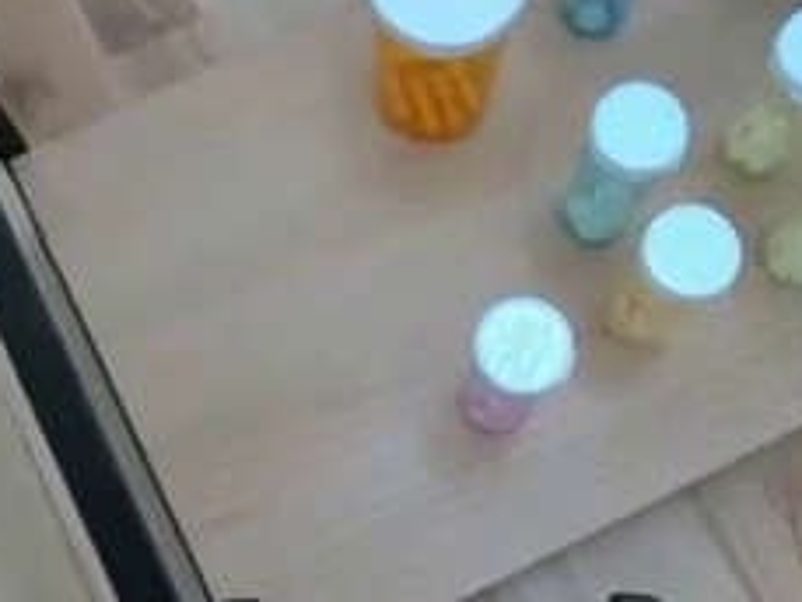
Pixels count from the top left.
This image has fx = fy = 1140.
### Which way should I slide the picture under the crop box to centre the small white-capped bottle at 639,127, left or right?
left

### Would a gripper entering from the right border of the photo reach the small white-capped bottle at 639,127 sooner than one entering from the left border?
yes

